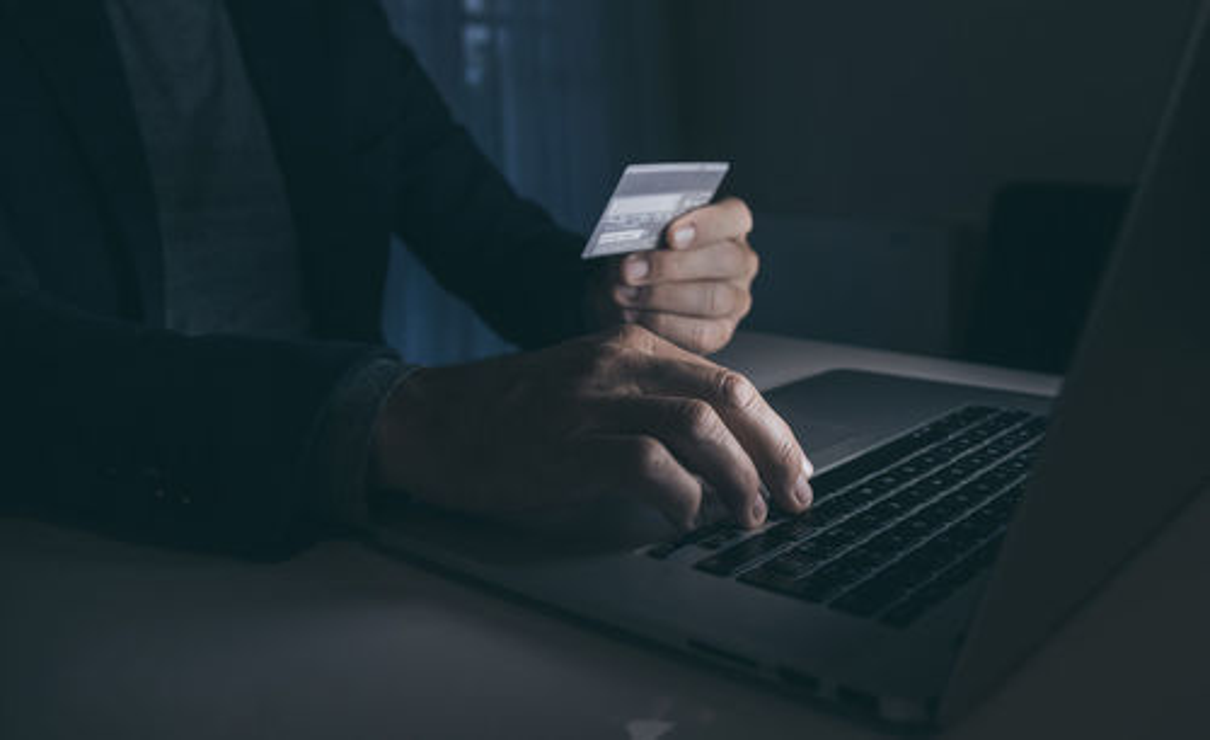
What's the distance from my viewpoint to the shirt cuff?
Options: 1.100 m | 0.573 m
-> 0.573 m
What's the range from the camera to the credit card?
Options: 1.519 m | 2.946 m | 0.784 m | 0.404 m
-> 0.784 m
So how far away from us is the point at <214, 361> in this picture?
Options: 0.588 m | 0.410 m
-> 0.588 m
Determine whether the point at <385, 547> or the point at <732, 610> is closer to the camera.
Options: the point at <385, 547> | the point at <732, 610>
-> the point at <732, 610>
